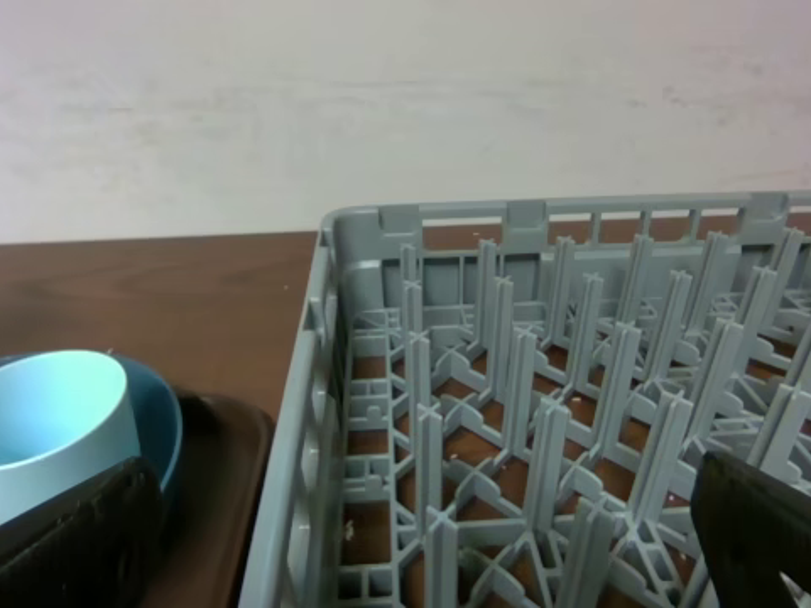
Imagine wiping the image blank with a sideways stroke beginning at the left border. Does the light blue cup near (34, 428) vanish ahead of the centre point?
yes

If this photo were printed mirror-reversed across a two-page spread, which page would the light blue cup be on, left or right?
right

